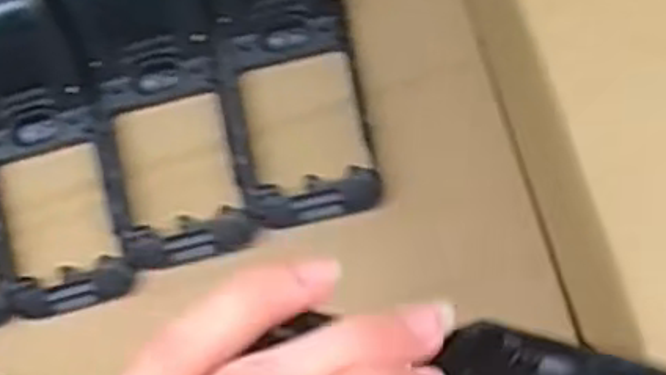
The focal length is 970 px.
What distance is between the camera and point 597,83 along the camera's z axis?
1.387 feet

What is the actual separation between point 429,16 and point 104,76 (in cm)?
18.6

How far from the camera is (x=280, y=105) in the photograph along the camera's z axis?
1.771 ft

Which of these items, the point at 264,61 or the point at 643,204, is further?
the point at 264,61

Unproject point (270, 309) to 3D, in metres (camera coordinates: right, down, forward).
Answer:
(-0.014, 0.028, 0.219)

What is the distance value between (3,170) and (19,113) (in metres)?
0.03

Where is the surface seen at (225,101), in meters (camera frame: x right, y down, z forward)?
(-0.060, -0.048, 0.544)

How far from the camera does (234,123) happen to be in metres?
0.54

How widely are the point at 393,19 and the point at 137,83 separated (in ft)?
0.48

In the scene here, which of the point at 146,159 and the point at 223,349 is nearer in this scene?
the point at 223,349

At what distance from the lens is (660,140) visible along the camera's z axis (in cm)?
41.6

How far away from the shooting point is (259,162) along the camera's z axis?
53.7 centimetres

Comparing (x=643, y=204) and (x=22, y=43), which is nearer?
(x=643, y=204)

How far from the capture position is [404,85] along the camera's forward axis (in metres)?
0.53

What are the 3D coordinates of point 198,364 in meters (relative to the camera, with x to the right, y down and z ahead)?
(-0.029, 0.038, 0.209)

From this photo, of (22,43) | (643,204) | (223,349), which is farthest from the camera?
(22,43)

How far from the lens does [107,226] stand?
542mm

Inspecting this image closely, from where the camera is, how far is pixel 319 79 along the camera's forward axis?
536mm

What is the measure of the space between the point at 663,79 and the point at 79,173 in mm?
315

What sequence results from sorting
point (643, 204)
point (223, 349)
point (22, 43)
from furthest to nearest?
point (22, 43) > point (643, 204) > point (223, 349)

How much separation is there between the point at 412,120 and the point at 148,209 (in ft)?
0.50

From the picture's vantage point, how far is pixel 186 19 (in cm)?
53.5

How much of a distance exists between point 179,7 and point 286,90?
0.238ft
